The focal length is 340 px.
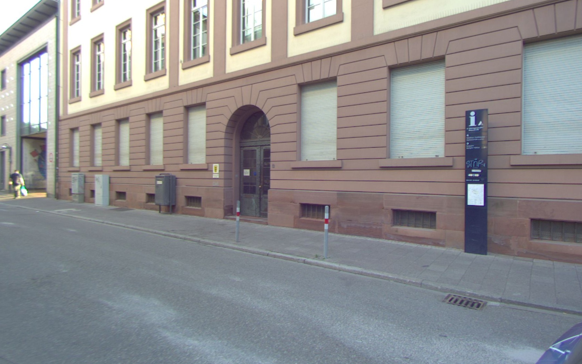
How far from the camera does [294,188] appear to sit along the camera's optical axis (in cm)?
999

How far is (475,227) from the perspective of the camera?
22.9 feet

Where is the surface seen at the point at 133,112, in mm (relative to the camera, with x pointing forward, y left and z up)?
(15316, 7109, 3018)

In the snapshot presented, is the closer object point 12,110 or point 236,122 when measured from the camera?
point 236,122

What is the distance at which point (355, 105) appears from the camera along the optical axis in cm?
884

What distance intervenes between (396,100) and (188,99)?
26.1 feet

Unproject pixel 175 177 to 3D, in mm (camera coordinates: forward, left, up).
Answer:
(13313, 4518, 152)

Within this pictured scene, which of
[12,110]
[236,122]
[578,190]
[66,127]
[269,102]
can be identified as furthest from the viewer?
[12,110]

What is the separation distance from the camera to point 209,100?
1222 cm

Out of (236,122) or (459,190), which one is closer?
(459,190)

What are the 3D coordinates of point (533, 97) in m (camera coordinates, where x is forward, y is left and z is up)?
(6.83, -4.77, 1.59)

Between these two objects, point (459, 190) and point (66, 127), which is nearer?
point (459, 190)

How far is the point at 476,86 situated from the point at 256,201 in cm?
729

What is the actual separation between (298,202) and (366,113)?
121 inches

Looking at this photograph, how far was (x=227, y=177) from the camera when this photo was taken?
469 inches

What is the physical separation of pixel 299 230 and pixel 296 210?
70 cm

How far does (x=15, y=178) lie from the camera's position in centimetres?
2141

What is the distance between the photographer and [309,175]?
31.9ft

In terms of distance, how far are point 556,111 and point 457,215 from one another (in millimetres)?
2623

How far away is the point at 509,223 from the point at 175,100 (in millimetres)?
11620

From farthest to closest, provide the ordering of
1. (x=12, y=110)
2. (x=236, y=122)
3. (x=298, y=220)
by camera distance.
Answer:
(x=12, y=110), (x=236, y=122), (x=298, y=220)

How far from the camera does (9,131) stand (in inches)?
1041

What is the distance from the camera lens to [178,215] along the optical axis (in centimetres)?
1243
